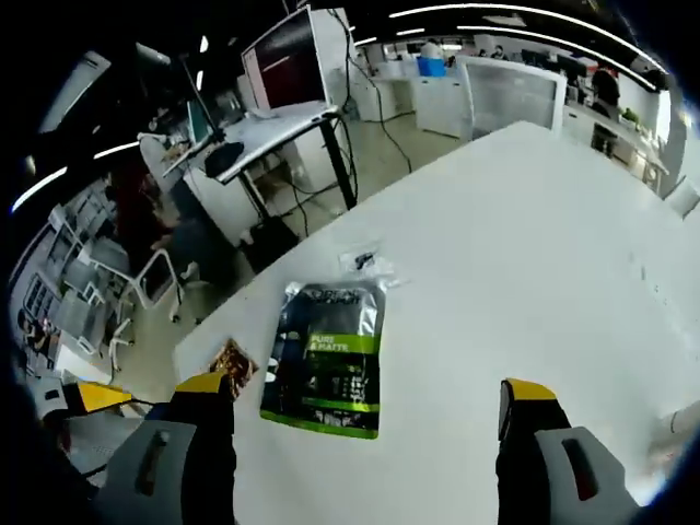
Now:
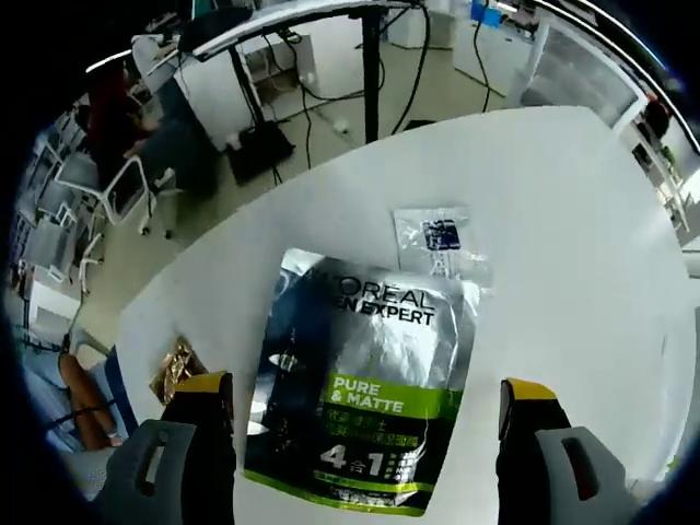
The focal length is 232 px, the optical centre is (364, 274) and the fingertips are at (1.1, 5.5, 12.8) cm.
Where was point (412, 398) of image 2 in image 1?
[352, 341]
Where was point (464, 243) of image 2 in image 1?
[376, 262]
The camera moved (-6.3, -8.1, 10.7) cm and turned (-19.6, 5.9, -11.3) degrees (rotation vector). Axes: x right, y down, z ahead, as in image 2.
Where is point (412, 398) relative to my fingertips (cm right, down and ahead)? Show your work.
Same point in image 1: (352, 341)
Lens distortion: too large to triangulate
Estimated depth ≈ 10.7 cm
Right of the camera ≈ 2.5 cm
Down from the camera ≈ 6.5 cm
Offset = (right, down, depth) − fingertips = (2.5, 6.5, 10.7) − (1.1, 5.5, 12.8) = (1.4, 1.0, -2.1) cm
If I closed now, would that point be between the fingertips? yes
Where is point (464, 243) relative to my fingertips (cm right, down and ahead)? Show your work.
Same point in image 1: (376, 262)
Lens distortion: small
Corrected for the turn = (376, 262) rotated by (19.6, -5.9, 11.3) degrees = (363, 179)
Parallax in x = 363 − 464 = -101 px
Pixels from centre = 363 − 364 = -1 px
Depth = (focal length × move right − pixels from centre × move ahead) / parallax = (232 × (-6.3) − (-1) × 10.7) / (-101) = (-1461.6 − (-10.7)) / (-101) = -1450.9 / (-101) = 14.4 cm
Right of the camera ≈ 6.7 cm
Down from the camera ≈ -2.1 cm
Offset = (right, down, depth) − fingertips = (6.7, -2.1, 14.4) − (1.1, 5.5, 12.8) = (5.6, -7.6, 1.6) cm
If I closed now, would that point be between the fingertips? no
